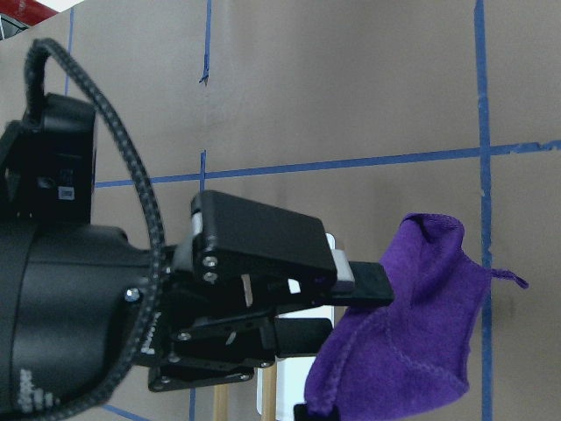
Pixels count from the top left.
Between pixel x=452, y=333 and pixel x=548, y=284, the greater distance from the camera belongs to pixel x=548, y=284.
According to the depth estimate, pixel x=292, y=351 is 23.5 cm from the camera.
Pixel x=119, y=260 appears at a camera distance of 16.7 cm.
